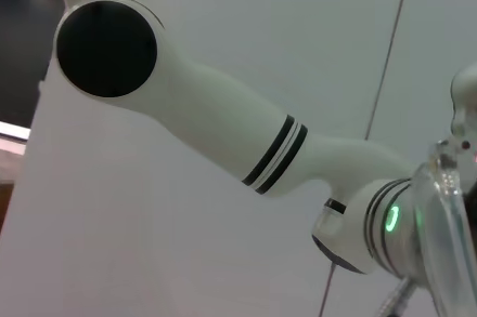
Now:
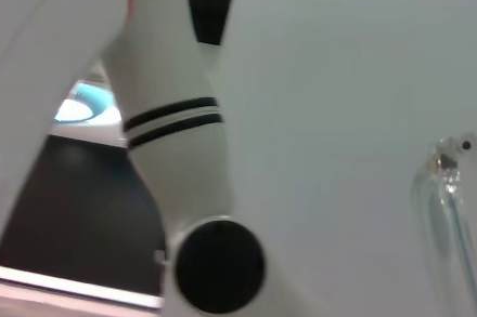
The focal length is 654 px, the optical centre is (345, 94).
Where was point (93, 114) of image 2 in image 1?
out of view
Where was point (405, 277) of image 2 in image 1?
[303, 107]
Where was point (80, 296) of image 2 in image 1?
out of view
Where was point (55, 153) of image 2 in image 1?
out of view
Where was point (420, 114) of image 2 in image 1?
out of view
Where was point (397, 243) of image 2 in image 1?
[297, 75]
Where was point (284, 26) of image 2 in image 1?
out of view
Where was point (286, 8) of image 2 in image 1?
out of view
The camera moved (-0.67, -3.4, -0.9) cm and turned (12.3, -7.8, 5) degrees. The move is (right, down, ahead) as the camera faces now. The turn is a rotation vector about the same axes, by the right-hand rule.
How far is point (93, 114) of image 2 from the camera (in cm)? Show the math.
Match in image 1: out of view, so can't triangulate
Depth: about 264.6 cm
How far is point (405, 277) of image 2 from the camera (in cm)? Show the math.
Match in image 1: (303, 107)
Lens distortion: small
Corrected for the turn = (303, 107) rotated by (-12.3, 7.8, -5) degrees = (400, 250)
Parallax in y = 250 - 277 = -27 px
Pixels from centre = 250 - 94 = 156 px
Depth = (focal length * move down - pixels from centre * move ahead) / parallax = (654 * (-3.4) - 156 * (-0.9)) / (-27) = (-2223.6 - (-140.4)) / (-27) = -2083.2 / (-27) = 77.2 cm
